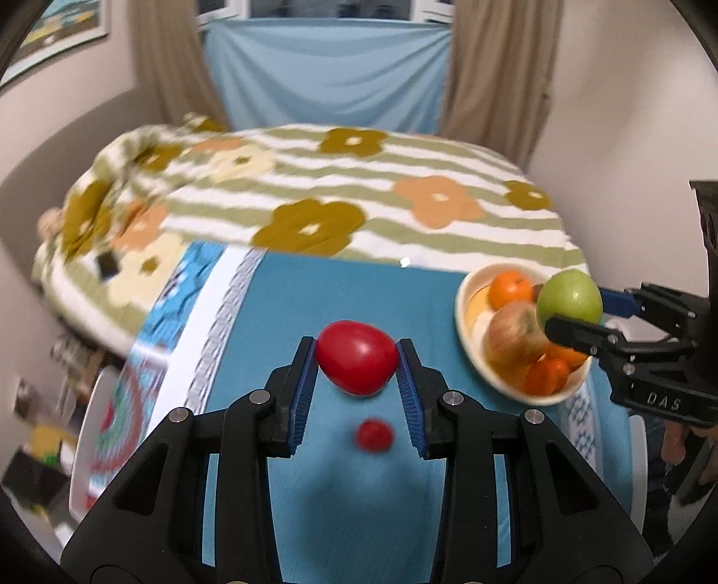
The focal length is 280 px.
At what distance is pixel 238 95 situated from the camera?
3.993 feet

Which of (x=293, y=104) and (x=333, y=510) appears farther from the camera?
(x=293, y=104)

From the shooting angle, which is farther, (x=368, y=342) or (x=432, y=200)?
(x=432, y=200)

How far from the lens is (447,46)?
989 mm

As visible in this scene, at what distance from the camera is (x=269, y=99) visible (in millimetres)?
1258

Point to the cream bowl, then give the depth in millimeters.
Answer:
[462, 309], 282 millimeters

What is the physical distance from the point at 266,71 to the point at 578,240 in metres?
1.70

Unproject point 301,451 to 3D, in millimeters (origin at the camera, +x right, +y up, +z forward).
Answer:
(-51, -160, 212)

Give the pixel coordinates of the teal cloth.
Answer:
(313, 287)

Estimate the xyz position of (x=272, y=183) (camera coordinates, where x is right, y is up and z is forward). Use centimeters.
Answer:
(-27.5, 30.0, 83.7)

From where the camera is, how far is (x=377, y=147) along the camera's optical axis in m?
1.00

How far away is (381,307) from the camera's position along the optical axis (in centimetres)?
32.5

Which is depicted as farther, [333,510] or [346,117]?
[346,117]

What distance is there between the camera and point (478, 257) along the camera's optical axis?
2.162 feet

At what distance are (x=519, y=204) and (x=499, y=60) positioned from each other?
77.7 cm

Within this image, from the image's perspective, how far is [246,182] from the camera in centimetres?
83.2

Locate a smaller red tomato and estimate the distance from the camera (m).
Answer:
(374, 435), 0.205 m

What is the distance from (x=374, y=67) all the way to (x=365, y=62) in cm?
5.8

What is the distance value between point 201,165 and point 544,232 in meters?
1.22

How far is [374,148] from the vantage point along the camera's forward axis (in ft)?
3.28
